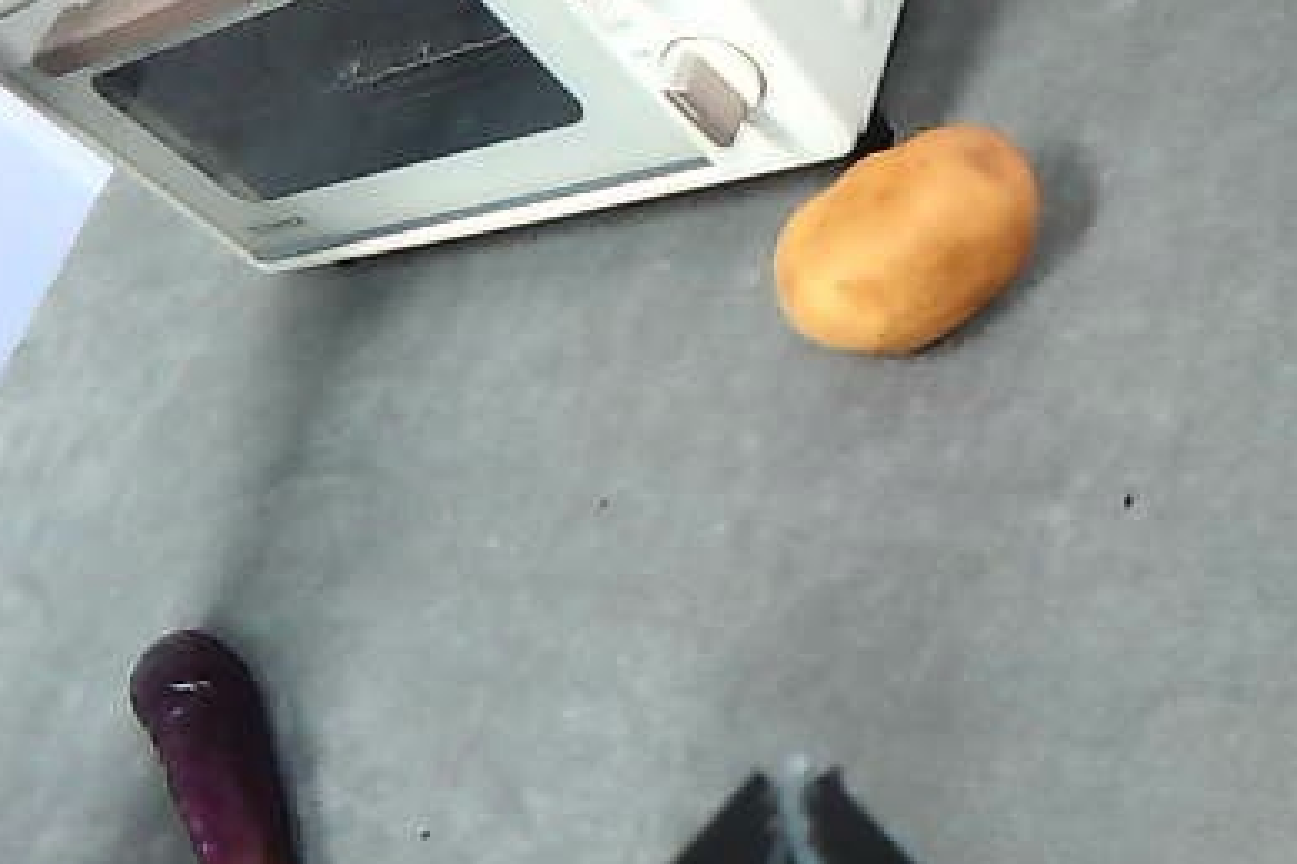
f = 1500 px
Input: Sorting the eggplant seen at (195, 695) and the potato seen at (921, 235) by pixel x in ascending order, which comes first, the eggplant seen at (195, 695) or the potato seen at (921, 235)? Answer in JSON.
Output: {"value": "the eggplant"}
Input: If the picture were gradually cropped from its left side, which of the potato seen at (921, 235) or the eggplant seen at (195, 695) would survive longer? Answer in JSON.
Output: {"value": "the potato"}
